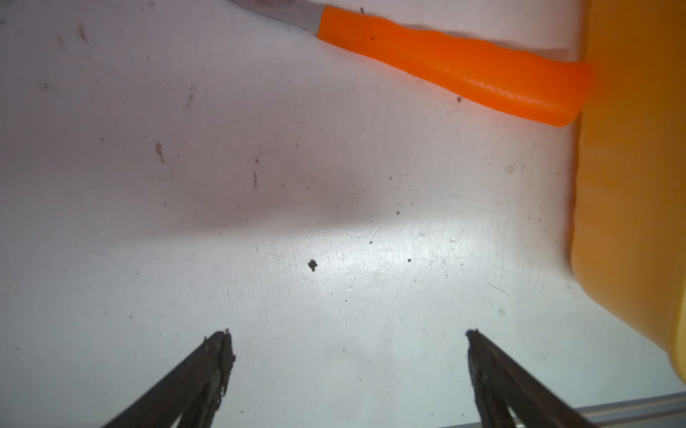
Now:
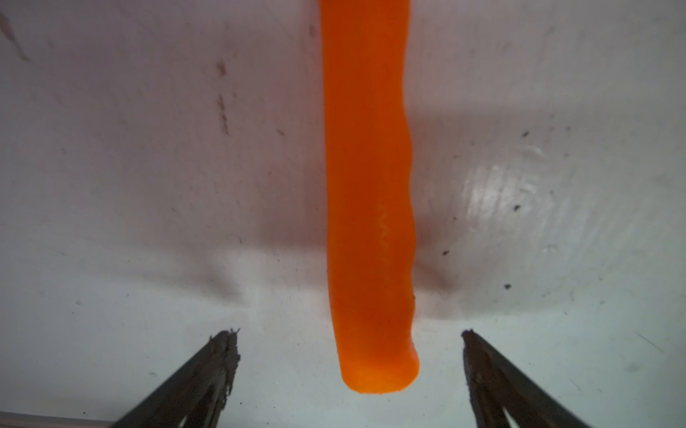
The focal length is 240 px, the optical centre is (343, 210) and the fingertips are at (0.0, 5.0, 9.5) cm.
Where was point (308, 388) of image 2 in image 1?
[297, 379]
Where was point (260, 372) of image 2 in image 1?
[260, 367]
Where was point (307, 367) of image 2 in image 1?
[296, 354]
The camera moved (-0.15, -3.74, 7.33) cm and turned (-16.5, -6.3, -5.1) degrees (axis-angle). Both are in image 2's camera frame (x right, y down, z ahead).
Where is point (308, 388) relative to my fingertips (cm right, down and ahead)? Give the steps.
Match in image 1: (297, 379)
Lens distortion: small
Without the rotation = (297, 379) rotated by (16.5, 6.3, 5.1) degrees = (319, 287)
Shift in y = 287 - 388 = -101 px
Pixels from centre = 287 - 210 = 77 px
Depth = (focal length · move down - pixels from centre · move ahead) / shift = (240 · (-3.74) - 77 · 7.33) / (-101) = (-897.6 - 564.41) / (-101) = -1462.01 / (-101) = 14.5 cm
Right of the camera ≈ -2.1 cm
Down from the camera ≈ 10.1 cm
Offset = (right, down, depth) - fingertips = (-2.1, 10.1, 14.5) - (0.0, 5.0, 9.5) = (-2.1, 5.1, 5.0) cm
Would the fingertips close on that exact spot? no
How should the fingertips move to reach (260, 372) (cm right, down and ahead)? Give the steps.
Match in image 1: (260, 367)
Lens distortion: small
Without the rotation = (260, 367) rotated by (16.5, 6.3, 5.1) degrees = (288, 274)
Shift in y = 274 - 372 = -98 px
Pixels from centre = 274 - 210 = 64 px
Depth = (focal length · move down - pixels from centre · move ahead) / shift = (240 · (-3.74) - 64 · 7.33) / (-98) = (-897.6 - 469.12) / (-98) = -1366.72 / (-98) = 13.9 cm
Right of the camera ≈ -4.8 cm
Down from the camera ≈ 8.8 cm
Offset = (right, down, depth) - fingertips = (-4.8, 8.8, 13.9) - (0.0, 5.0, 9.5) = (-4.8, 3.8, 4.4) cm
Would the fingertips close on that exact spot? no
